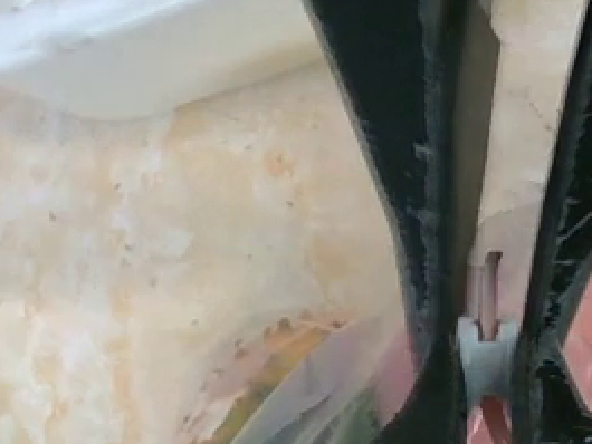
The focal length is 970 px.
How far does the camera sit from the spot at pixel column 358, row 251 (centimetres)?
Answer: 41.1 cm
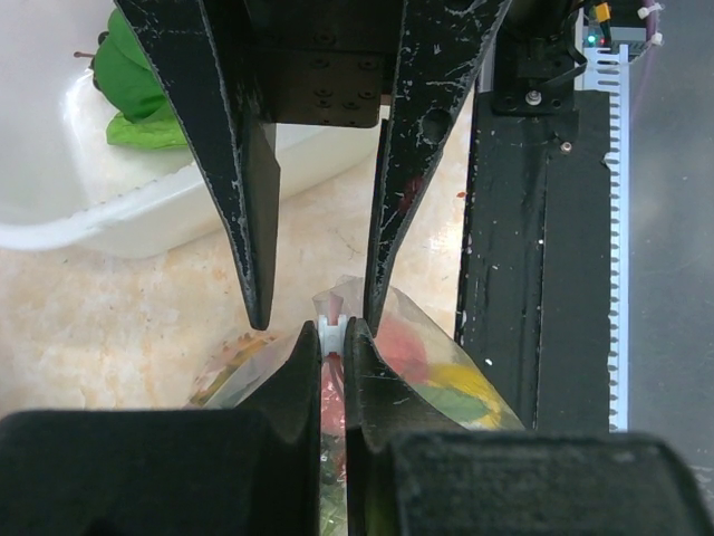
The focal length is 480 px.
How far does the camera sit from the spot at pixel column 162, row 315 (centimetres)?
Answer: 42.0 cm
